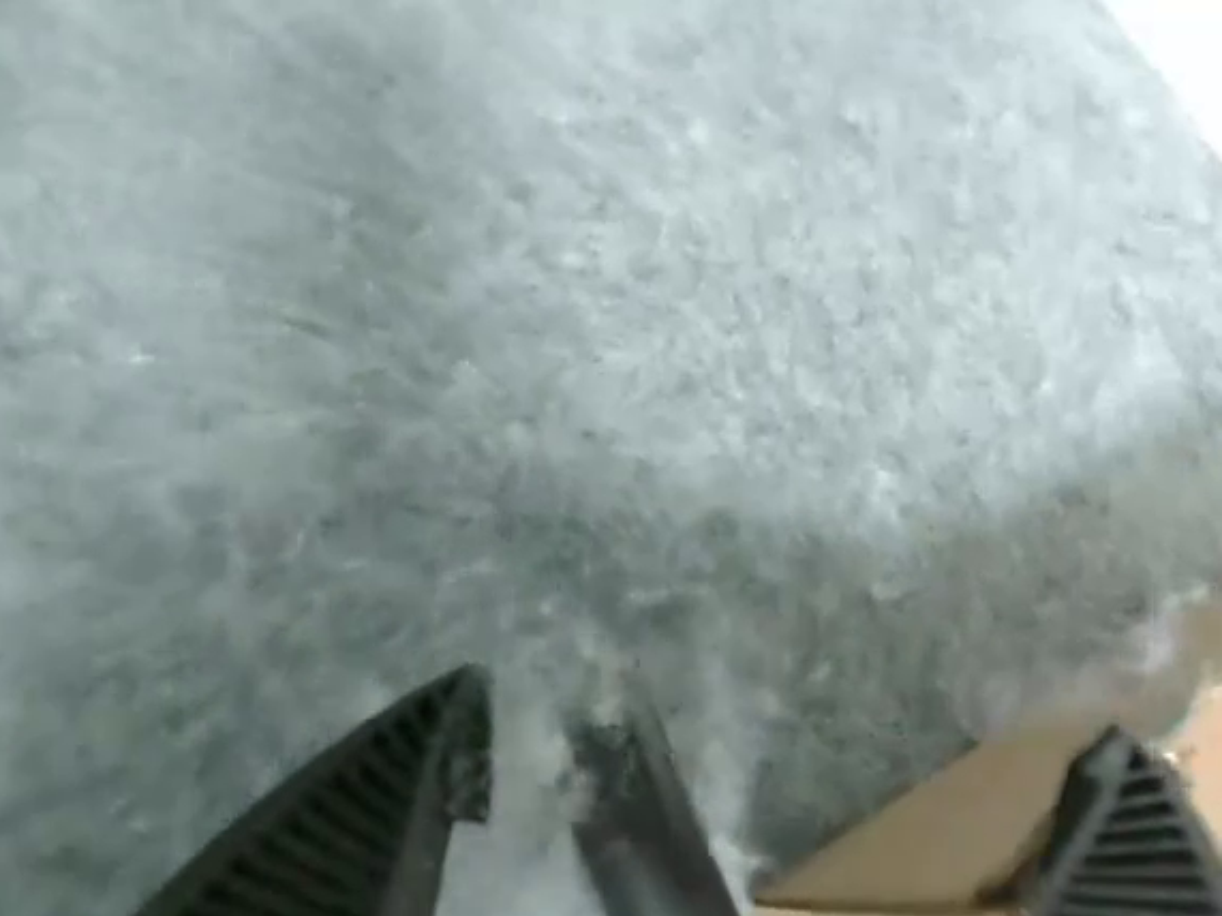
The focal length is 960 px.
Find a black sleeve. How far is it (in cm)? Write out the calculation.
Location: (649, 855)
Edge pixels: (579, 847), (690, 802)
Span in the image = √((690 - 579)² + (847 - 802)²) = 120 px
Real span ≈ 1.8 cm
Distance = focal length · real span / span in the image = 960 · 1.8 / 120 = 14.4 cm
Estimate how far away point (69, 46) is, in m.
0.161
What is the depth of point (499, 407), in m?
0.163
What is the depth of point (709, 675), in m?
0.159
